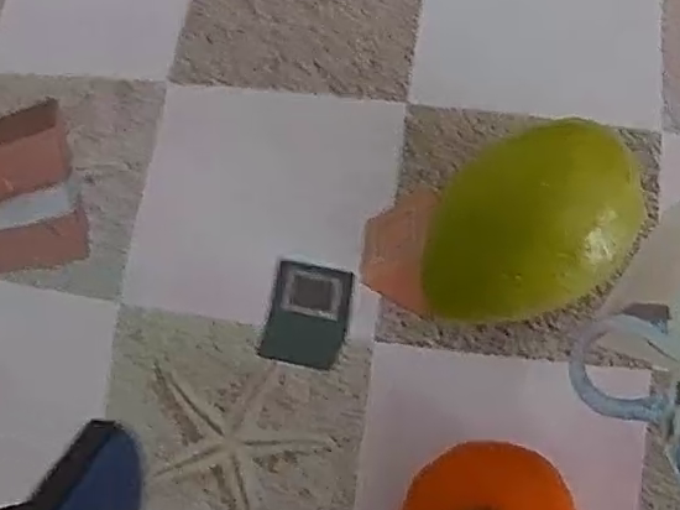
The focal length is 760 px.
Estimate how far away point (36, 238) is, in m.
0.190
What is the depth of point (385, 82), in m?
0.199
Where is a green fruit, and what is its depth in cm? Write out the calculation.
Location: (537, 219)
Opposite edges: (422, 261), (641, 183)
Apparent size = √((641 − 422)² + (261 − 183)²) = 232 px
Physical size ≈ 5.0 cm
Depth = focal length × physical size ÷ apparent size = 760 × 5.0 ÷ 232 = 16.4 cm
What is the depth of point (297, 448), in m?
0.173
